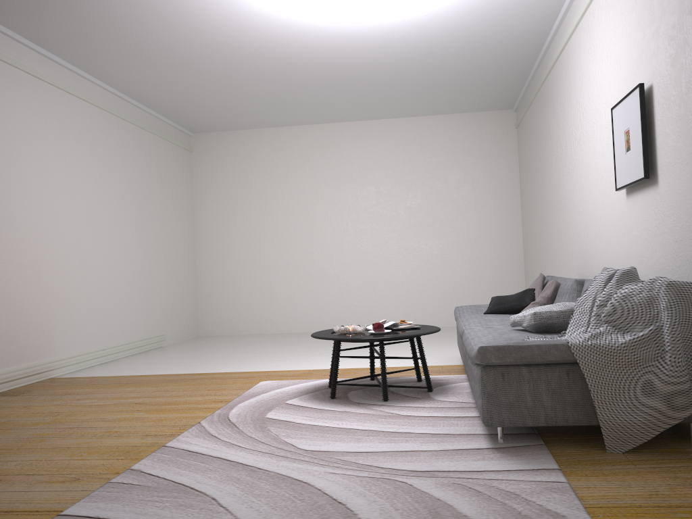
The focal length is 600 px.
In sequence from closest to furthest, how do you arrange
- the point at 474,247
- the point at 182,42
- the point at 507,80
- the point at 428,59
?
the point at 182,42 < the point at 428,59 < the point at 507,80 < the point at 474,247

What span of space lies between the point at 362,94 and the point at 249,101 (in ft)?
4.95

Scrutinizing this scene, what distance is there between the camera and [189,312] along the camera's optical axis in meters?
9.12

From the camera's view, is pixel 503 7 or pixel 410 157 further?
pixel 410 157

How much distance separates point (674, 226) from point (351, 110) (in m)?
5.96

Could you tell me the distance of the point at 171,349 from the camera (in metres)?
7.86

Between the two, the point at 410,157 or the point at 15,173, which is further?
the point at 410,157

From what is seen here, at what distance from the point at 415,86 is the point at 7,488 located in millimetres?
6317

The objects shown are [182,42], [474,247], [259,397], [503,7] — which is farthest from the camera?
[474,247]

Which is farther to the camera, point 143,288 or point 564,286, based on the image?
point 143,288

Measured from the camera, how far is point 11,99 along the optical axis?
17.8 ft

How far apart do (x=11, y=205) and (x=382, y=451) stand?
4356 millimetres

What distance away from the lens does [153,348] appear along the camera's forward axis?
788 centimetres

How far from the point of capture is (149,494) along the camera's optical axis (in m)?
2.43

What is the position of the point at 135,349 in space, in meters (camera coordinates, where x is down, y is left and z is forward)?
(1.11, 2.89, 7.39)

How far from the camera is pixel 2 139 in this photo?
5.29 metres

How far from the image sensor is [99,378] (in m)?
5.58

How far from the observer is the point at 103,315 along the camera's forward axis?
22.2 ft

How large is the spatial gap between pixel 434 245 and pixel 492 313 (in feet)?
13.3

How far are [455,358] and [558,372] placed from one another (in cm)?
304

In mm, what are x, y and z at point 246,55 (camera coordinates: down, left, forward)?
(-2147, 1299, 6288)

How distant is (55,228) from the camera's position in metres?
5.97

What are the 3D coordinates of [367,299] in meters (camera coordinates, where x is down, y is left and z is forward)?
(0.61, 0.03, 9.17)
